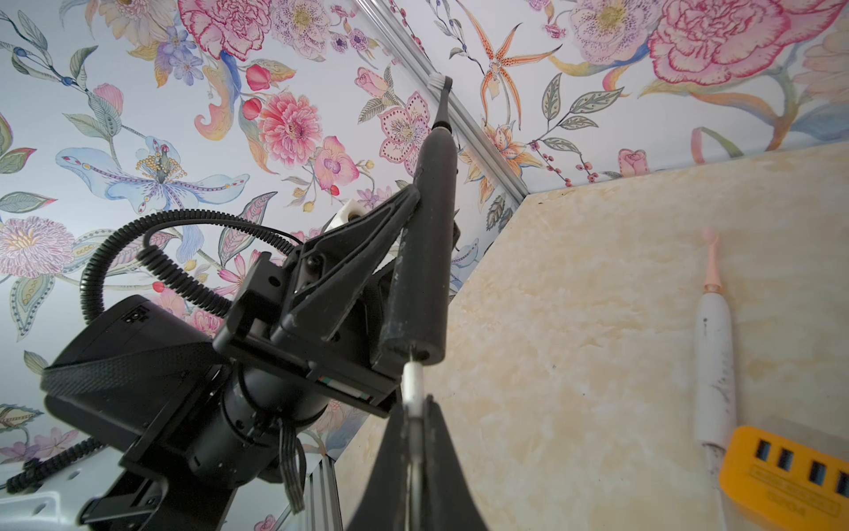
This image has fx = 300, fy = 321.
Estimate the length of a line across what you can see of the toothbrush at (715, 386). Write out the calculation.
Actual size ≈ 24.1 cm
Edge pixels: (714, 491), (717, 233)
Size in pixels = √((717 - 714)² + (491 - 233)²) = 258 px
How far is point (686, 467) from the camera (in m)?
0.235
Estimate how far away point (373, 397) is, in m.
0.141
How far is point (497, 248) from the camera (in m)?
0.661
